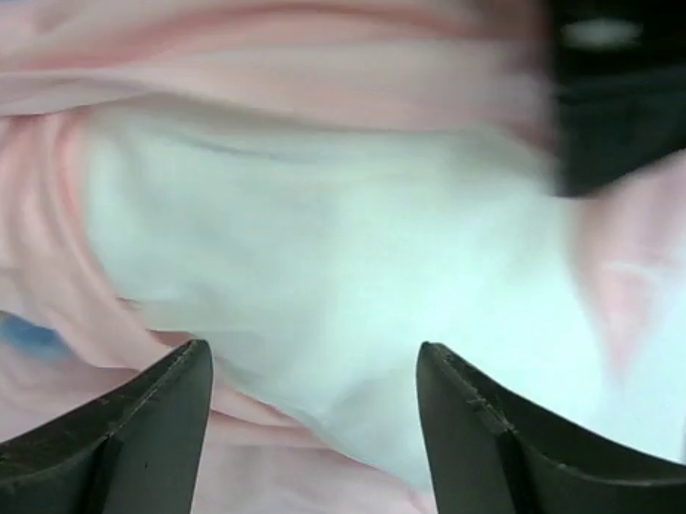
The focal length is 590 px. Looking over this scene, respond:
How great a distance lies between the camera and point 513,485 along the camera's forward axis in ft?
0.25

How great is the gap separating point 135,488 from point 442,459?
0.203 feet

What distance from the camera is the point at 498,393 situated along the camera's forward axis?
0.349ft

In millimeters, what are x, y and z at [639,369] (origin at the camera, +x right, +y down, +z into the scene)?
(245, 93, 491)

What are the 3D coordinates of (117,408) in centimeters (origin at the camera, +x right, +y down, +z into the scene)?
(-3.8, 2.5, 9.5)

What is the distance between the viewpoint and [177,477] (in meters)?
0.11

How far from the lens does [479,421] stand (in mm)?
93

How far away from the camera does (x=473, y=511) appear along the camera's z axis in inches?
3.81

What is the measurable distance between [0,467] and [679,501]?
71mm

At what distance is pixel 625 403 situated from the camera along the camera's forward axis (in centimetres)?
49.2

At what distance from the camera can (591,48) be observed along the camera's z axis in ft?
0.45

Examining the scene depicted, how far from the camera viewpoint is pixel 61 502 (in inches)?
2.45

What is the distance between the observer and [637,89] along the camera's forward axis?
0.14 metres

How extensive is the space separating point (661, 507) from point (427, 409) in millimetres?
92

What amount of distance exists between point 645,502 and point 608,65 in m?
0.11

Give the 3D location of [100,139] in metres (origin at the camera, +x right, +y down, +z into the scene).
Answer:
(-0.074, -0.036, 0.175)
